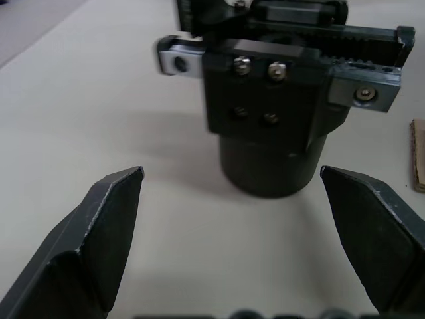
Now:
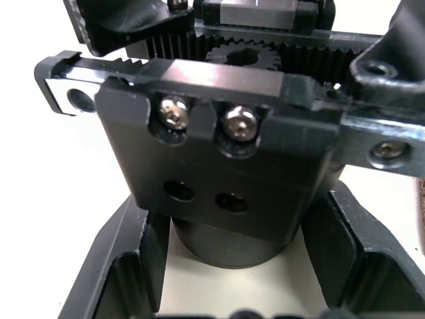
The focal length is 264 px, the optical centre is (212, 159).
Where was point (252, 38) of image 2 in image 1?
[288, 30]
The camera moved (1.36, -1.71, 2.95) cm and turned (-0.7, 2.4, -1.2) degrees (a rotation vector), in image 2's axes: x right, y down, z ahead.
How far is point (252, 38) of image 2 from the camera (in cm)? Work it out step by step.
Same point in image 1: (288, 30)
Lens distortion: small
With the camera's turn undone = (288, 30) rotated by (0.7, -2.4, 1.2) degrees = (279, 29)
Shift in x = 279 − 252 = 27 px
Pixels from centre = 279 − 212 = 67 px
Depth = (focal length × move right − pixels from centre × move ahead) ÷ shift = (264 × 1.36 − 67 × 2.95) ÷ 27 = (359.04 − 197.65) ÷ 27 = 161.39 ÷ 27 = 6.0 cm
